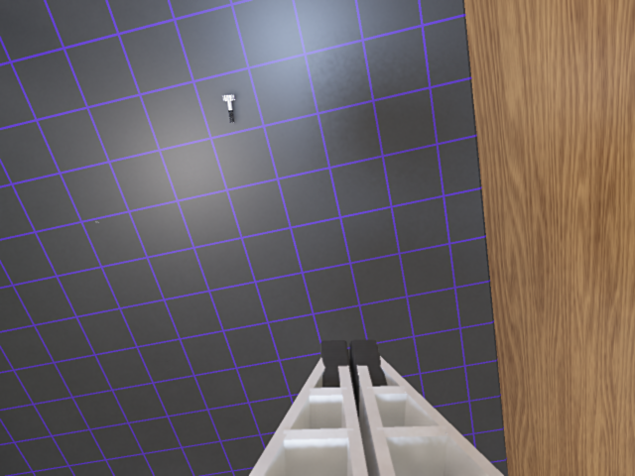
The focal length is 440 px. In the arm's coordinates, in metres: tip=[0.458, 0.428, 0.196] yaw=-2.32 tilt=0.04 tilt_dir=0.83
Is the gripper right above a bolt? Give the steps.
Bolt: at (229, 105)
Where the gripper would land: (332, 165)
Offset right in the picture: about -0.078 m
Offset up in the picture: about 0.047 m
Picture right, in the arm's axes = (cos(yaw), sin(yaw)) = (cos(-2.32), sin(-2.32)) = (-0.681, -0.732)
Picture up, in the arm's axes = (-sin(yaw), cos(yaw)) = (0.732, -0.681)
Move = offset right * picture right + offset up * picture up = -0.078 * (-0.681, -0.732) + 0.047 * (0.732, -0.681) = (0.088, 0.025) m
New position = tip + move = (0.458, 0.428) + (0.088, 0.025) = (0.546, 0.453) m
Length of the move = sqrt(0.088^2 + 0.025^2) = 0.091 m
Lined up (within 0.02 m)? 0.091 >= 0.02, so no
